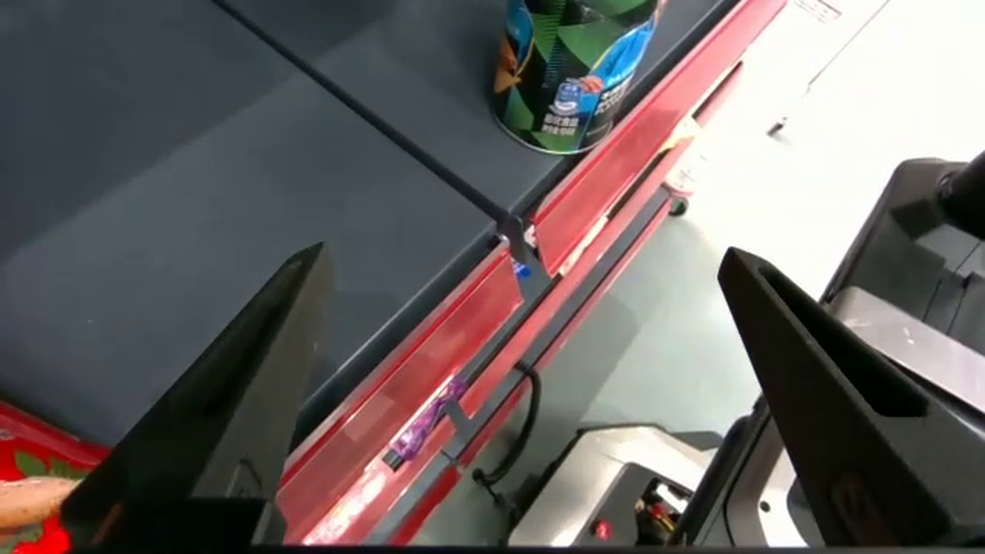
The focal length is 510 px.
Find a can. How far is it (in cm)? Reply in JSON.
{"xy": [573, 45], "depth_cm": 21.1}
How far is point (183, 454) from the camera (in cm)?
7.3
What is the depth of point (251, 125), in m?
0.25
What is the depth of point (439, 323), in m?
0.22
